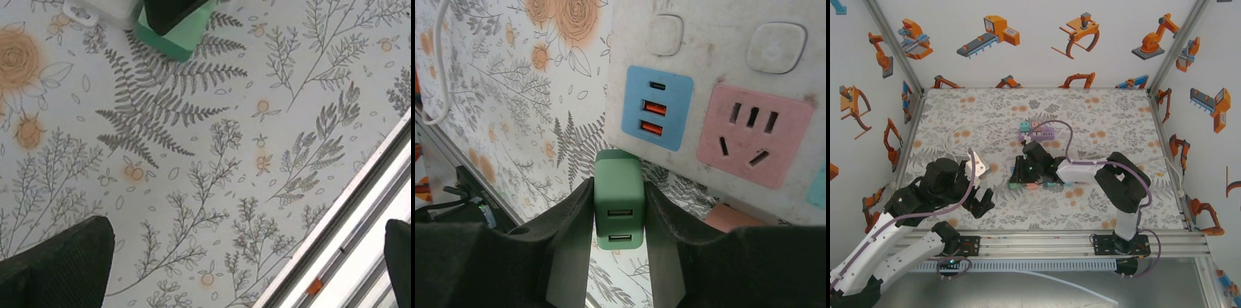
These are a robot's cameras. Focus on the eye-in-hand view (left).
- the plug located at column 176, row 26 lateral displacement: left by 0.05 m
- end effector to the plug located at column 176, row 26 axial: 0.18 m
